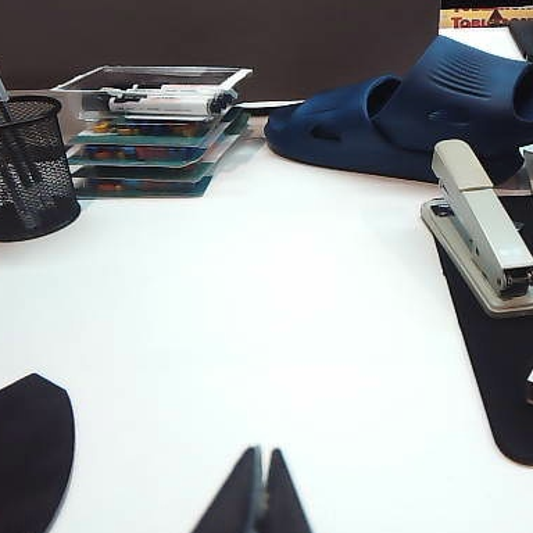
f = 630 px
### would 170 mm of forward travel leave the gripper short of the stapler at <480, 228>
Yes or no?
yes

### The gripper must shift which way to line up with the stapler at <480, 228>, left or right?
right

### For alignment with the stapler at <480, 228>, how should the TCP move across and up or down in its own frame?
right by 106 mm / down by 137 mm

